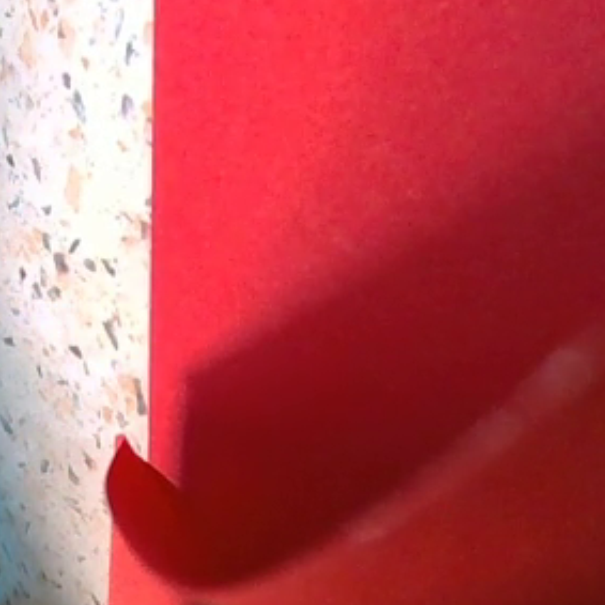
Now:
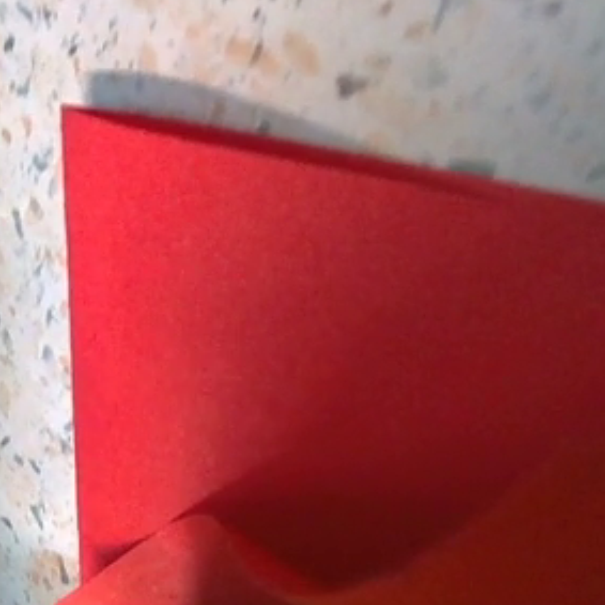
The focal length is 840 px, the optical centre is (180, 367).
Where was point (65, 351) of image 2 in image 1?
[147, 95]
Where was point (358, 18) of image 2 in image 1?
out of view
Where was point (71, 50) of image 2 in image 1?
out of view
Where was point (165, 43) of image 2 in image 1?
out of view
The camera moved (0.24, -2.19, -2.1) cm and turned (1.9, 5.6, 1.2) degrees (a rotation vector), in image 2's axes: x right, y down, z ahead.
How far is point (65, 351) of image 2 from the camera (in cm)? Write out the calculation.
In image 1: (147, 95)
Lens distortion: small
Without the rotation = (147, 95) rotated by (-1.9, -5.6, -1.2) degrees = (60, 125)
Parallax in y = 125 - 351 = -226 px
Pixels from centre = 125 - 367 = -242 px
Depth = (focal length * move down - pixels from centre * move ahead) / parallax = (840 * (-2.19) - (-242) * (-2.1)) / (-226) = (-1839.6 - 508.2) / (-226) = -2347.8 / (-226) = 10.4 cm
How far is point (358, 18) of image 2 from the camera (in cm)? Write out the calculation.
In image 1: out of view, so can't triangulate
Depth by eye ~ 6.2 cm
